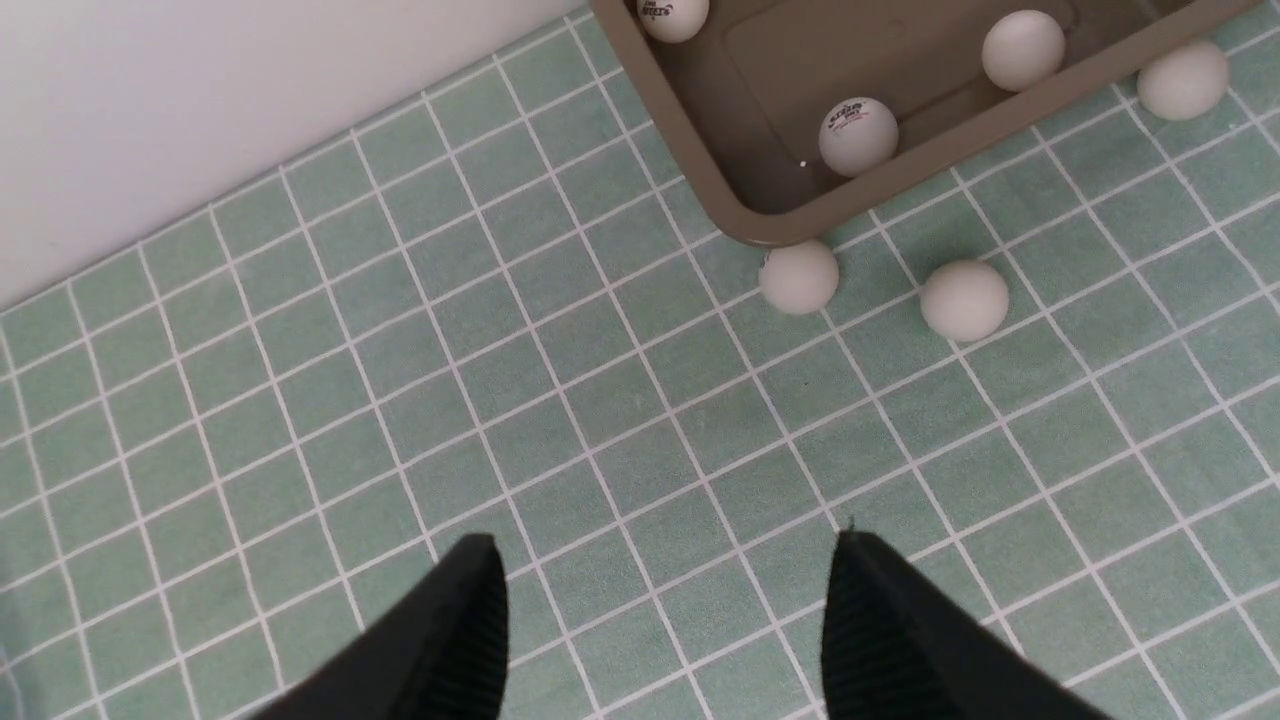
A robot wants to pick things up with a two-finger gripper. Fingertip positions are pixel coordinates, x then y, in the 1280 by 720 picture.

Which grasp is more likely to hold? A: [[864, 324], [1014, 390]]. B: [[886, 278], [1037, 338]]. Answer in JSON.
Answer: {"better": "B", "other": "slips"}

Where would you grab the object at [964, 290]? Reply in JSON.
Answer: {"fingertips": [[903, 282], [1016, 340]]}

